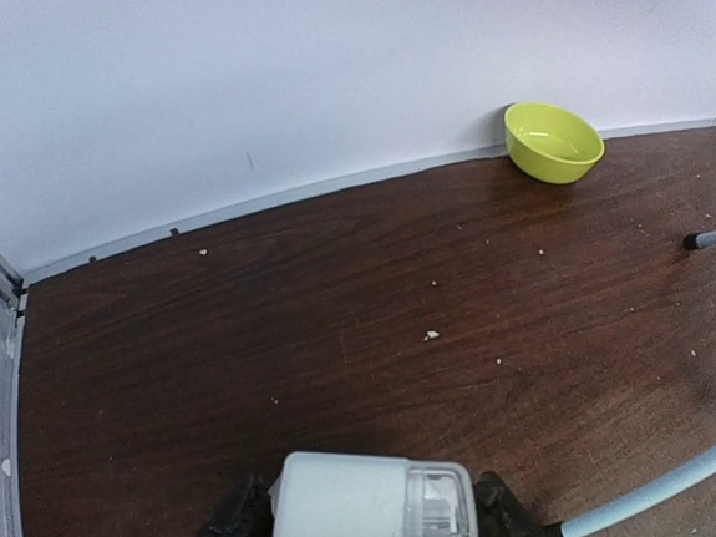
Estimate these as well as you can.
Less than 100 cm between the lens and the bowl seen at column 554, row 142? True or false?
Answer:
true
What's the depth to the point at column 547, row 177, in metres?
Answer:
0.396 m
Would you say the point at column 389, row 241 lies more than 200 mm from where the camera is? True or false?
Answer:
true
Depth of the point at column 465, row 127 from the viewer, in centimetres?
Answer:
44.4 cm
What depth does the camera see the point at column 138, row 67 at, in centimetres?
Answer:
27.8 cm
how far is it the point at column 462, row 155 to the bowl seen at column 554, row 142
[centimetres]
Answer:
11.4 cm
